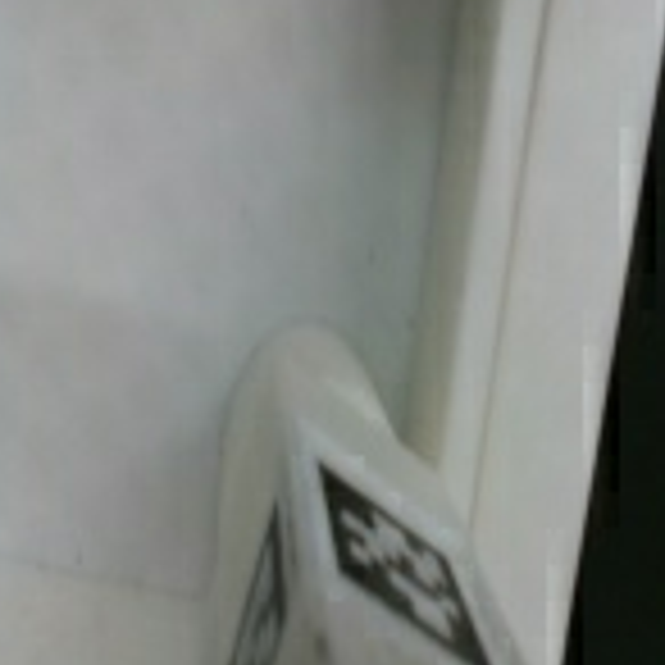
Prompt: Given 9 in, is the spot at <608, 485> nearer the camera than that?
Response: yep

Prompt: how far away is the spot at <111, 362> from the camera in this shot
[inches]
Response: 5.4

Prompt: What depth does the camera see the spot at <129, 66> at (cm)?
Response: 13.2

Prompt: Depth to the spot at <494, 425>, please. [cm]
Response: 12.2

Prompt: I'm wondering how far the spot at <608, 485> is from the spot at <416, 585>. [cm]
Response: 9.2

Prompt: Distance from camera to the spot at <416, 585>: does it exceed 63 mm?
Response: yep

